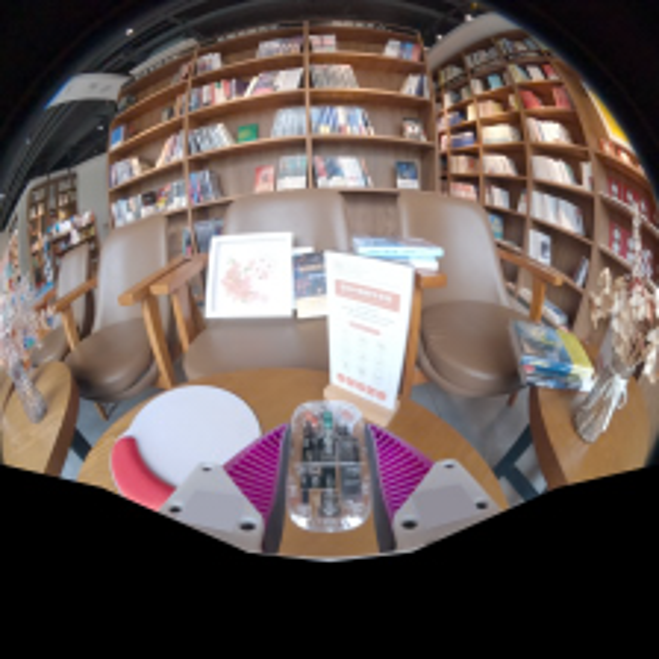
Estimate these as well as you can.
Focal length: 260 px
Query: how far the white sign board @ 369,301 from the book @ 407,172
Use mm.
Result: 1787 millimeters
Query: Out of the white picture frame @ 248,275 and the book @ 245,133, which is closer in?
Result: The white picture frame
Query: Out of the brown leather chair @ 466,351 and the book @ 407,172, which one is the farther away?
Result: The book
